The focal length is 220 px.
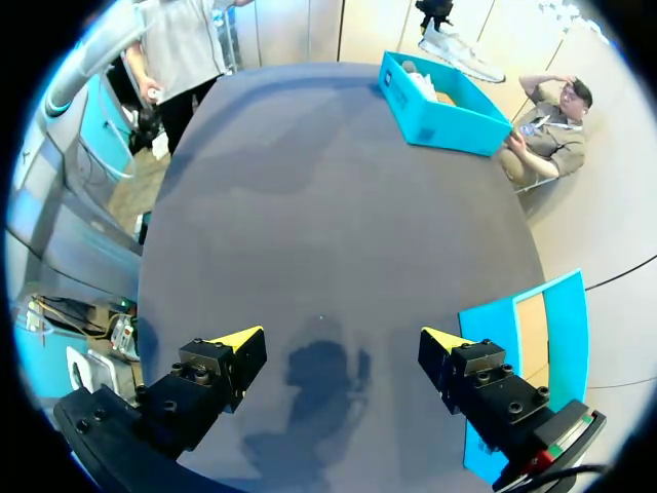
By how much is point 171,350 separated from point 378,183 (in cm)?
52.8

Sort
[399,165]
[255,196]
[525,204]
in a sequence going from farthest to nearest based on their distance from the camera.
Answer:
[525,204], [399,165], [255,196]

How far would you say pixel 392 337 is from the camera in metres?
0.33

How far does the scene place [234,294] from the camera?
0.33 metres

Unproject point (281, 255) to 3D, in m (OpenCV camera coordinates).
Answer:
(-0.104, 0.004, 0.358)

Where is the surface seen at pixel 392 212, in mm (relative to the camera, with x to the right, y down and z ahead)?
(95, -78, 405)

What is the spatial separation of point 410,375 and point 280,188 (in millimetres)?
417

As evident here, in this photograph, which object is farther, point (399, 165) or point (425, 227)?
point (399, 165)

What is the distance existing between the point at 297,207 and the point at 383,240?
0.17m

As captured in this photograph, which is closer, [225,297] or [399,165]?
[225,297]

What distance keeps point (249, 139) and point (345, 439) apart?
0.66 m

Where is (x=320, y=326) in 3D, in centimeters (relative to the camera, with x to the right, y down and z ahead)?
(-3.5, 11.5, 32.4)

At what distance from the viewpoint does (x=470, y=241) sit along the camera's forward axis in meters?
0.40

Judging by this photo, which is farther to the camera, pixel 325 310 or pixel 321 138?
pixel 321 138

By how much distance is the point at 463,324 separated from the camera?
33.0 centimetres

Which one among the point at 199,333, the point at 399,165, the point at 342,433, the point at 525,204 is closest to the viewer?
the point at 342,433

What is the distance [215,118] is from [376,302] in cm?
67.8

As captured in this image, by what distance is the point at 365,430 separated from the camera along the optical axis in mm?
266

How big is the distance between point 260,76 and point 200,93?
1.428 ft

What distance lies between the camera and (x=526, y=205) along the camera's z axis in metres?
1.19

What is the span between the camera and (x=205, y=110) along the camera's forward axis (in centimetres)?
50.1

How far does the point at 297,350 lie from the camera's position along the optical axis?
12.10 inches

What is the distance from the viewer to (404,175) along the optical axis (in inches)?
17.35
